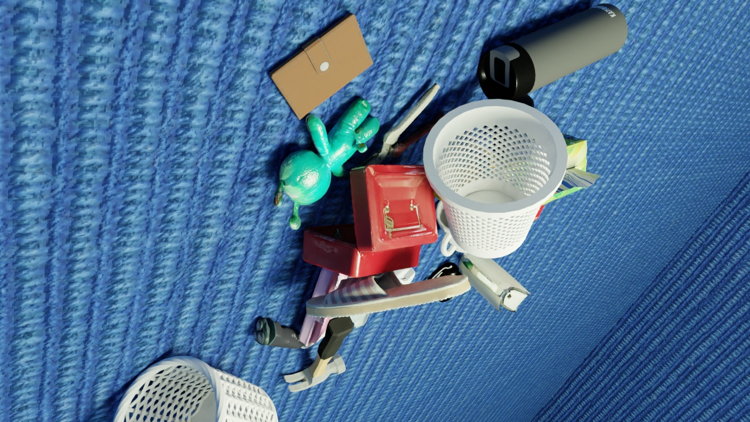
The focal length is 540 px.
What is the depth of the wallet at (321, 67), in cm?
64.9
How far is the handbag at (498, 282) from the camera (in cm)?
118.5
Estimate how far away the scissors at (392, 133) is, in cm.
80.0
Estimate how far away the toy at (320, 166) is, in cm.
71.9
